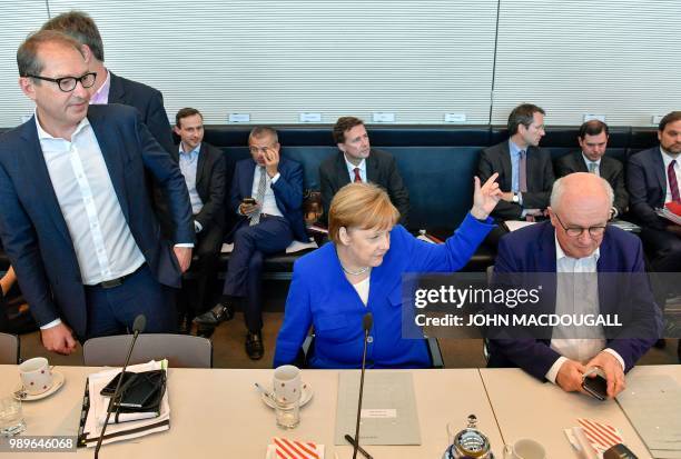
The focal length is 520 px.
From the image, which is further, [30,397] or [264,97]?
[264,97]

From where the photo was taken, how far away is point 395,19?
14.6 feet

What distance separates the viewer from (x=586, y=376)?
1.71 m

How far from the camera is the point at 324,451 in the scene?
1.50 metres

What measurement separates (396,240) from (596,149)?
2.77 metres

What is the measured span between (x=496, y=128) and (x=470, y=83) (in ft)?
1.60

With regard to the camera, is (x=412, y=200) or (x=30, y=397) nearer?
(x=30, y=397)

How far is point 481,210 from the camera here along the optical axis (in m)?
2.09

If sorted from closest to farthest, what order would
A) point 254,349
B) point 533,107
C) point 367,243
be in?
point 367,243
point 254,349
point 533,107

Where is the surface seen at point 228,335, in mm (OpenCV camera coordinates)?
(-818, 773, 3797)

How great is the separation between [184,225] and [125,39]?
2863 mm

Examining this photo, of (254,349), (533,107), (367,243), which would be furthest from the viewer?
(533,107)

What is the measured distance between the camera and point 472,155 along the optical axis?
14.3 feet

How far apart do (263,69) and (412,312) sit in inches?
124

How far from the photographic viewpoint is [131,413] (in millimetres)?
1597

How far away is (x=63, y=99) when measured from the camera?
1.94m

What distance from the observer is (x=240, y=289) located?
141 inches

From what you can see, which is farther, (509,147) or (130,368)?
(509,147)

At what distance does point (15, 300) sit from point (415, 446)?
2.67 metres

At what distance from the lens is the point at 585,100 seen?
4.70m

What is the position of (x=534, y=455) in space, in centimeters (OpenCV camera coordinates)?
(50, 59, 135)

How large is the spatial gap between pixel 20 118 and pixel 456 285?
4249 millimetres

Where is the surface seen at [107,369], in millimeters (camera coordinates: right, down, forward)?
(-834, 502, 1857)
